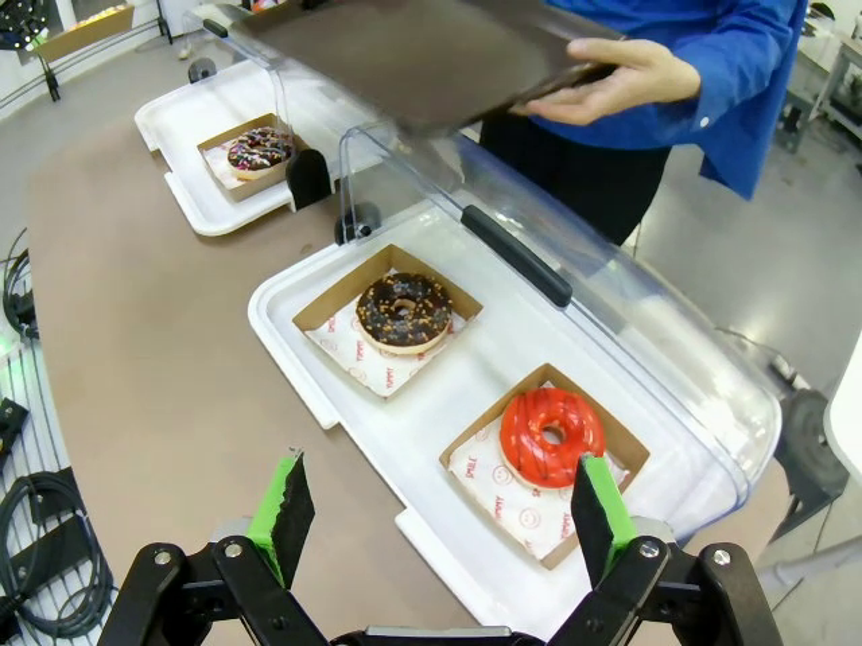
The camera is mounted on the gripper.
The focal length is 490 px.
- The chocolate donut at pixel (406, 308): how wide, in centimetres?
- 9.1 cm
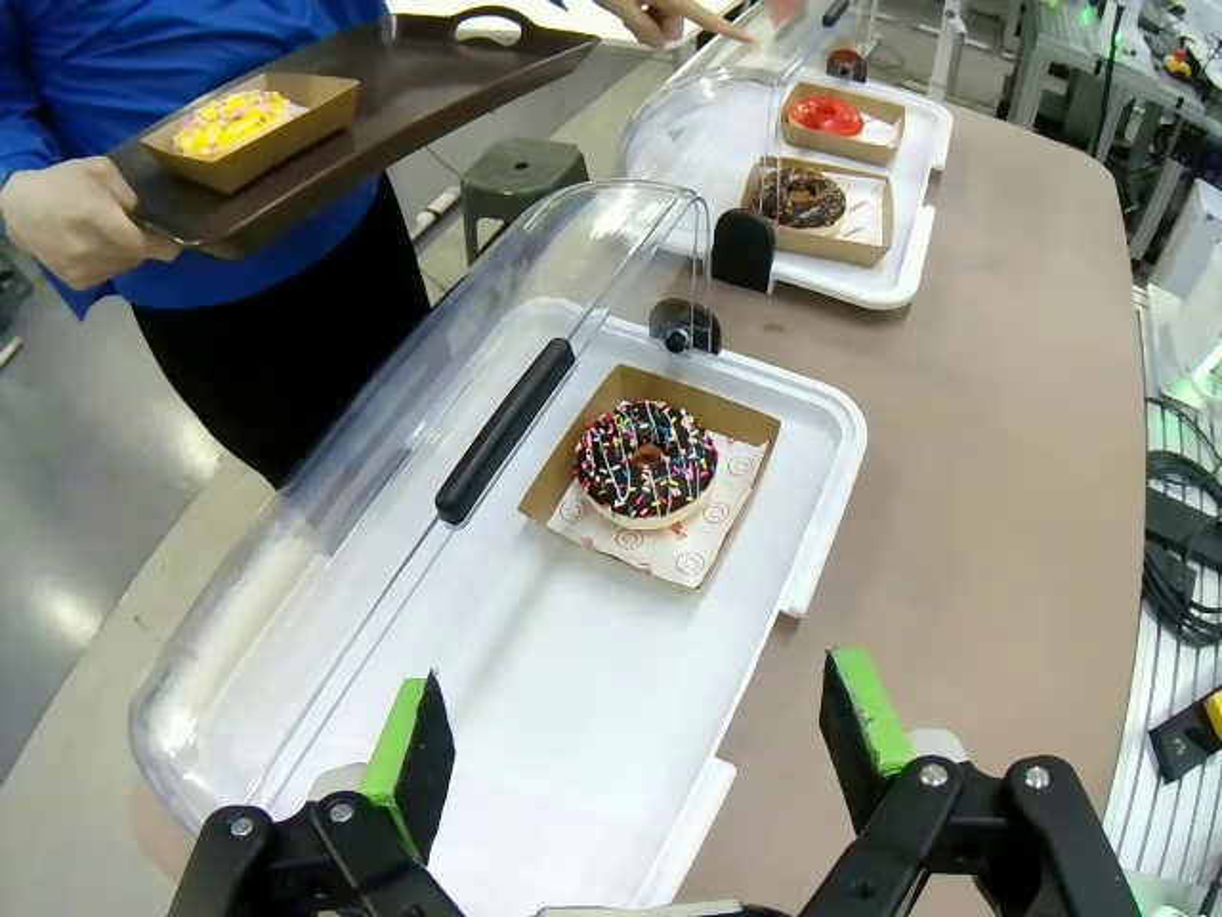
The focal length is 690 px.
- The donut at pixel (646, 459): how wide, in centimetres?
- 9.2 cm
